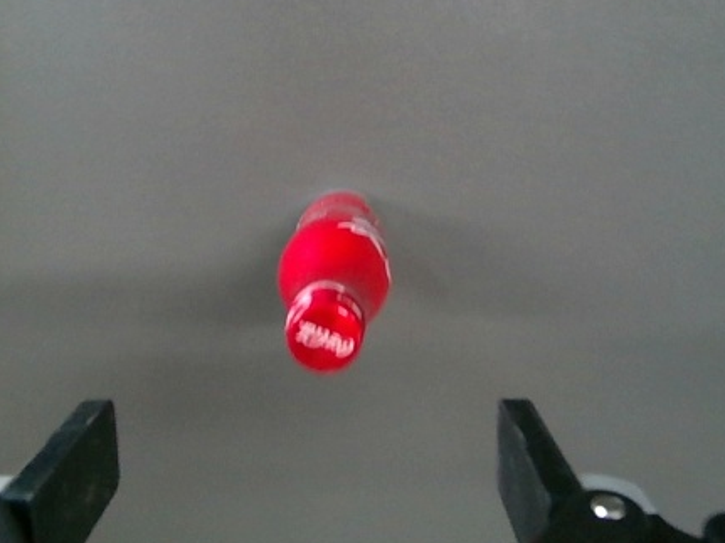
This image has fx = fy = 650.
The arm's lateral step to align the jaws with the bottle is 0.7 centimeters right.
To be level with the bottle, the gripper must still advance 9.0 centimeters.
